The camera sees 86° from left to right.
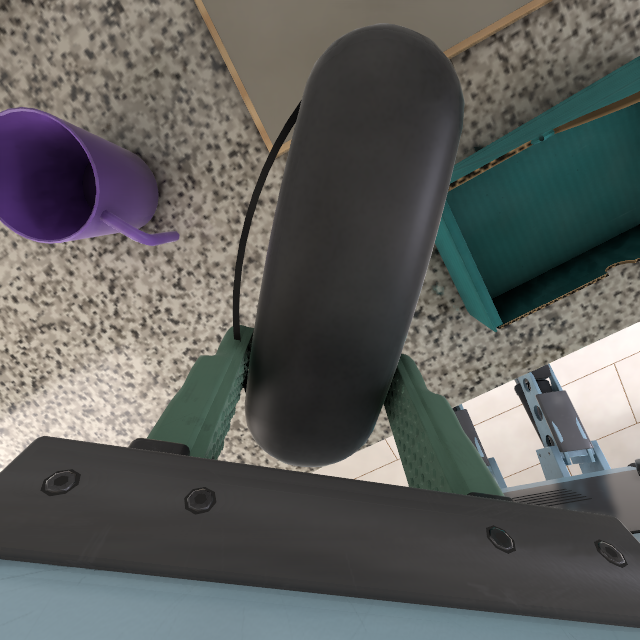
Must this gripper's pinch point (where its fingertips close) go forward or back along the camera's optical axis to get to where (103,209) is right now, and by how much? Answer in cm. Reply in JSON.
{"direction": "forward", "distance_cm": 11.5}

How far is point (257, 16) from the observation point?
0.299 meters

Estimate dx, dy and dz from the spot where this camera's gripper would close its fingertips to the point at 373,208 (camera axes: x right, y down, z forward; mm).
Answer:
(17, -52, -44)

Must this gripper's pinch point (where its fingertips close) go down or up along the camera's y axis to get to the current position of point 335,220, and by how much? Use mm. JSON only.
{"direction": "up", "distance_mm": 49}

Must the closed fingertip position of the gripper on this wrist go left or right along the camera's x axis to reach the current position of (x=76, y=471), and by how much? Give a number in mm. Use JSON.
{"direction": "left", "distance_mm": 38}

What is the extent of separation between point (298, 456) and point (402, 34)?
0.144m

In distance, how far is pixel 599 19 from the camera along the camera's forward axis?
300mm

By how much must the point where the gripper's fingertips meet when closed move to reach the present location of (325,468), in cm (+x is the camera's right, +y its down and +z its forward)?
(2.5, 63.9, 136.1)

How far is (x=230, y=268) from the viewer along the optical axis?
14.69 inches

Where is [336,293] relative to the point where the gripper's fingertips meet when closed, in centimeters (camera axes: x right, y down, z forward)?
(0.6, -2.6, -3.9)

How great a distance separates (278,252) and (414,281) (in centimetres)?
4.8

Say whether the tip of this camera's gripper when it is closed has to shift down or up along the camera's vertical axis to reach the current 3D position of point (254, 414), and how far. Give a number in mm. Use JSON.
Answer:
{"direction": "down", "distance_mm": 18}

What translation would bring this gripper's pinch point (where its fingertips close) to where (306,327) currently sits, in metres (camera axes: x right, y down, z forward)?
(-0.004, -0.015, -0.037)

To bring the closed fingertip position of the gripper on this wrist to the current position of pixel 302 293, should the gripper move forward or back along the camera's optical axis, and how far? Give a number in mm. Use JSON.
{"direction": "back", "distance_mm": 39}

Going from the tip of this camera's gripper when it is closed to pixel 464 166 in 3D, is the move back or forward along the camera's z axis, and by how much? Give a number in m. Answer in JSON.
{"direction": "forward", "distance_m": 0.080}

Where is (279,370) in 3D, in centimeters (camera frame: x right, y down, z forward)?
(-1.4, 1.8, 12.0)

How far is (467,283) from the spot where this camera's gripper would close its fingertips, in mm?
219

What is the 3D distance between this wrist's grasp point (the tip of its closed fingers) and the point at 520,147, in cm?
13.1

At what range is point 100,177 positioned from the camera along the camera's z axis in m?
0.255
